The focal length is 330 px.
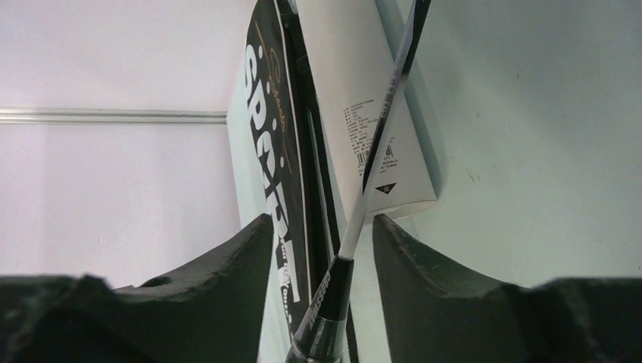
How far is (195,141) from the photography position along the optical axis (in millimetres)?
949

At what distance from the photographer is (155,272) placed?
0.800 m

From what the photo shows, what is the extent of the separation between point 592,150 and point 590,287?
149mm

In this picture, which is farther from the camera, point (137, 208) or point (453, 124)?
point (137, 208)

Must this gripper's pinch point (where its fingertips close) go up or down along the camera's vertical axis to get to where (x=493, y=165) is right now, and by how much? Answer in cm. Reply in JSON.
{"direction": "up", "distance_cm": 2.8}

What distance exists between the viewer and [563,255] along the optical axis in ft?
0.526

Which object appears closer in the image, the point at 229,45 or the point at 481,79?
the point at 481,79

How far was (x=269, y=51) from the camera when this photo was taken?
1.607 feet

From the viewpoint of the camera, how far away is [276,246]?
533mm

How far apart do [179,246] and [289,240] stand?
50.7 centimetres

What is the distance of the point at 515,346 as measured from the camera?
0.145 feet

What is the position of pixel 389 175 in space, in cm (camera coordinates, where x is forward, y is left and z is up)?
(20.5, -4.1, 0.4)

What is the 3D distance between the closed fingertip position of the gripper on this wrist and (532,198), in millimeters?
114

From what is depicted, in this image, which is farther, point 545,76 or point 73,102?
point 73,102

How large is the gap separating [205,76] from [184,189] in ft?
1.019

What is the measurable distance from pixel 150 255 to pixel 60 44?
1.623ft

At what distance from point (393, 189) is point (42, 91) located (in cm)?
90.7

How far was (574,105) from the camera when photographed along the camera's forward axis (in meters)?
0.151

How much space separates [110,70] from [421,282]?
2.839 feet

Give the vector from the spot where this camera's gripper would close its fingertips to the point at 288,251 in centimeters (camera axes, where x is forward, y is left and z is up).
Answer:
(31.4, 4.9, -8.1)

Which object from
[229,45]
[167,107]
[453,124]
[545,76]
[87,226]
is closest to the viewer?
[545,76]

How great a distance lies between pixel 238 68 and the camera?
80.1 centimetres

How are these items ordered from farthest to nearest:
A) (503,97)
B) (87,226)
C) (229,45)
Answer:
(87,226)
(229,45)
(503,97)

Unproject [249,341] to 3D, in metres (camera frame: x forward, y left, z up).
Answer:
(0.103, 0.024, -0.051)

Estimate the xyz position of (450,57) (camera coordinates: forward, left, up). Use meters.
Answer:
(0.214, -0.083, 0.082)

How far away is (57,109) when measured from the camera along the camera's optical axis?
0.813 meters

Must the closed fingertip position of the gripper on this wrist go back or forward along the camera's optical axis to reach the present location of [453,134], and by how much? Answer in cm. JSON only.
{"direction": "forward", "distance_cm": 6.7}
